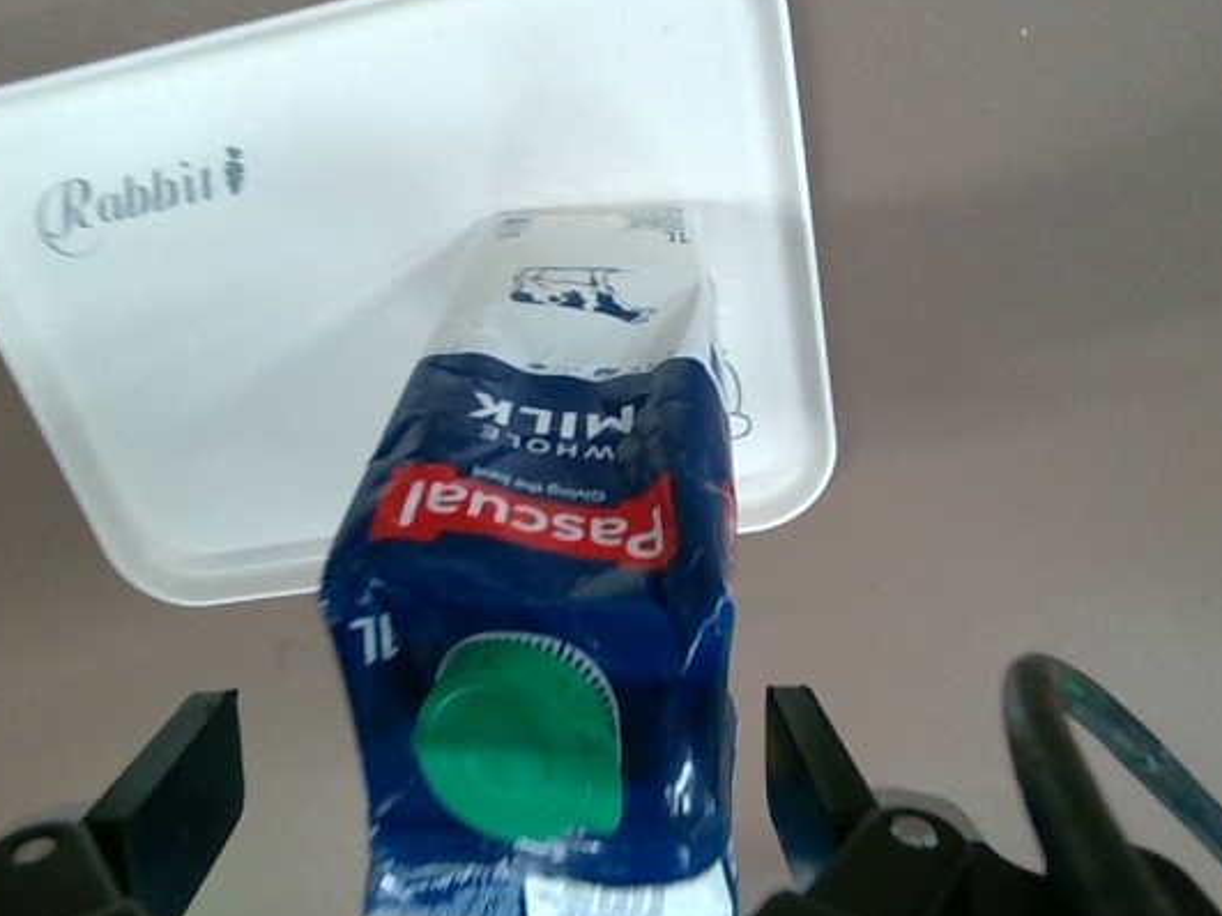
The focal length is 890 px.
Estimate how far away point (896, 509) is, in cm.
35.3
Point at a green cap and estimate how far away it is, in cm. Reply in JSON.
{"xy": [518, 719], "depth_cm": 13.2}
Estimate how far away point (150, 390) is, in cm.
34.4
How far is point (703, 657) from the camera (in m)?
0.137
